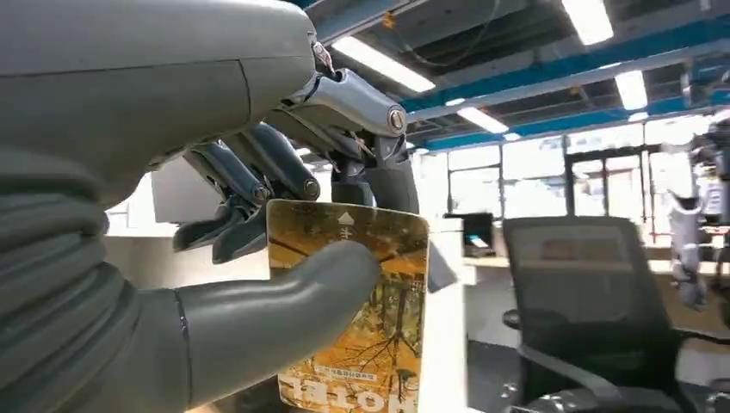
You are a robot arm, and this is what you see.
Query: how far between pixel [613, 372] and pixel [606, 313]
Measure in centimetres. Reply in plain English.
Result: I'd say 13.9 centimetres.
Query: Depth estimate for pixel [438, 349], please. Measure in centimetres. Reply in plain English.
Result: 41.7 centimetres or so.
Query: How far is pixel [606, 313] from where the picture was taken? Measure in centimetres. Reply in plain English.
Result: It's 92.9 centimetres away.
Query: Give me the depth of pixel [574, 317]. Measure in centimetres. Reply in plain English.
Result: Roughly 91.9 centimetres from the viewpoint.
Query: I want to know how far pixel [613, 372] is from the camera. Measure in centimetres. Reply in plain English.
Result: The camera is 89.7 centimetres from pixel [613, 372].
